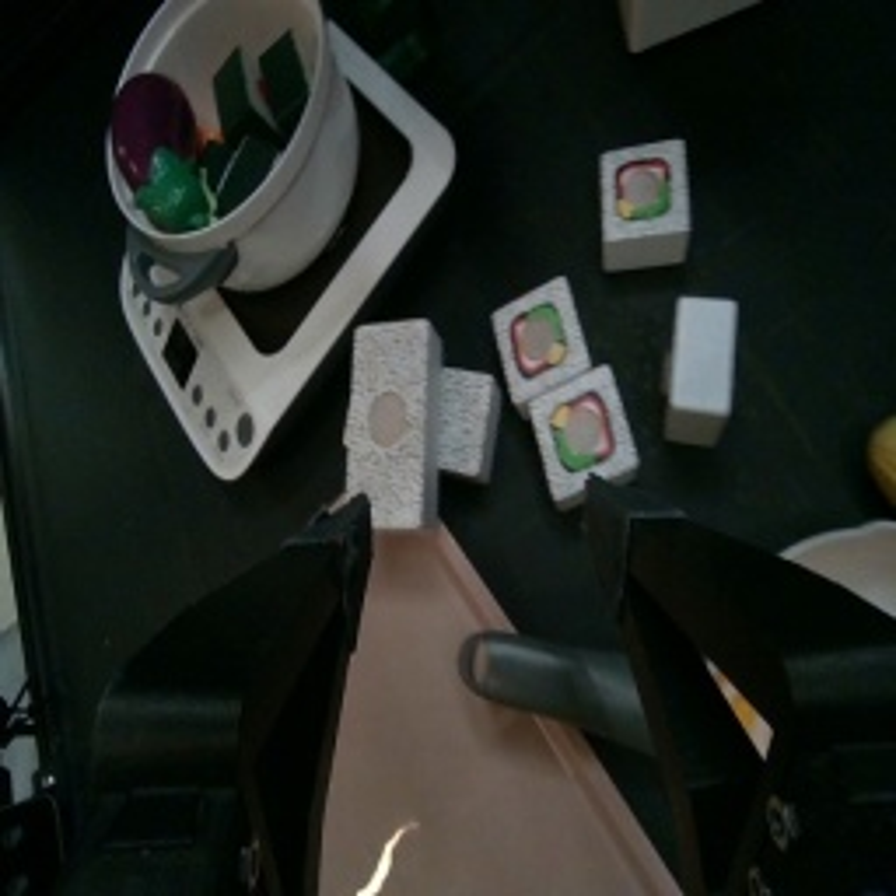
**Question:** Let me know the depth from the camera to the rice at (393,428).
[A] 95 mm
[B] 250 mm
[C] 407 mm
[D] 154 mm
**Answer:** B

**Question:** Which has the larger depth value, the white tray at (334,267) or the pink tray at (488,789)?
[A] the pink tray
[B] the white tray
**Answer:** B

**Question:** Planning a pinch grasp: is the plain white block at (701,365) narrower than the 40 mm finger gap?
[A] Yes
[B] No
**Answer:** A

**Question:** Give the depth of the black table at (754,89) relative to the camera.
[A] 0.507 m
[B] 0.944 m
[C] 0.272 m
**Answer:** C

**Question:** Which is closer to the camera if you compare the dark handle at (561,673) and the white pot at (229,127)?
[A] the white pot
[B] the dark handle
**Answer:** B

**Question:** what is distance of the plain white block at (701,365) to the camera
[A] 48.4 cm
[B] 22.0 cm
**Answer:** B

